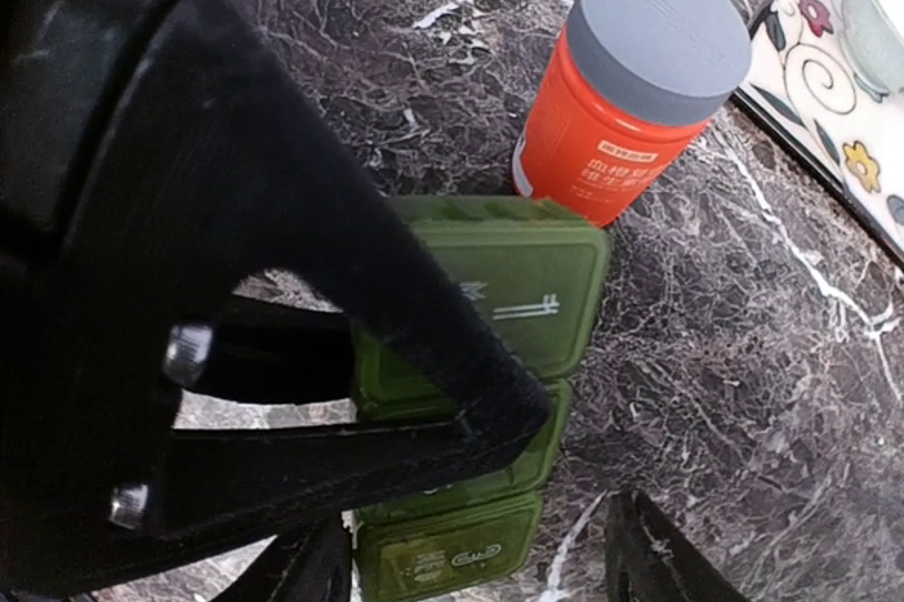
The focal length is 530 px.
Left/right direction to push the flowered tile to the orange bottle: left.
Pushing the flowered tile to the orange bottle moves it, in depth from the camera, closer
